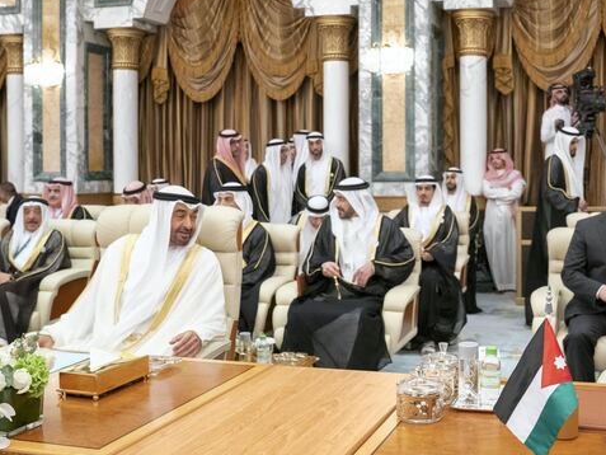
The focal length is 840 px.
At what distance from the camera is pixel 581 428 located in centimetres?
199

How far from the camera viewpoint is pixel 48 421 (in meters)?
2.21

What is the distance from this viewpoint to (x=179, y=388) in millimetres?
2508

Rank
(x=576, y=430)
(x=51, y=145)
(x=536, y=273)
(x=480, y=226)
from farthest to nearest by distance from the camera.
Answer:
(x=51, y=145) → (x=480, y=226) → (x=536, y=273) → (x=576, y=430)

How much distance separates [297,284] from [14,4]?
6386 millimetres

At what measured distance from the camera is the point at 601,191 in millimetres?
8744

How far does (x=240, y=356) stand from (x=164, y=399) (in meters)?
1.58

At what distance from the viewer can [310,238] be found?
6189mm

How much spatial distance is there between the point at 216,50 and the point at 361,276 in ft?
18.5

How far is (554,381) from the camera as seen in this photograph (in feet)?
5.75

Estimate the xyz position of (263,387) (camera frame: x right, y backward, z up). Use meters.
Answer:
(-0.11, -2.49, -0.46)

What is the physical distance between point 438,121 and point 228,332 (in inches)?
210

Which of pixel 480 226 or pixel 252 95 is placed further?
pixel 252 95

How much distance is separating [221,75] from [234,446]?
833 cm

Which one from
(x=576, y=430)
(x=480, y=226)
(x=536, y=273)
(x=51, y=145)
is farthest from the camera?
(x=51, y=145)

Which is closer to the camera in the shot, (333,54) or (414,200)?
(414,200)

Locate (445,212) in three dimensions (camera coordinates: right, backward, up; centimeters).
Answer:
(112, -655, 11)

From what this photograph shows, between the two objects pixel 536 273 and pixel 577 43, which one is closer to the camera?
pixel 536 273

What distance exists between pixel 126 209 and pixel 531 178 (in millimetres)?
5564

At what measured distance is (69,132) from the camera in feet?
31.4

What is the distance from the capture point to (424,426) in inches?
81.4

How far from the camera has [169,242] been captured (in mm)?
3829

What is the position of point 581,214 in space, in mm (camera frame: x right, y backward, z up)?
(2098, -6164, 97)
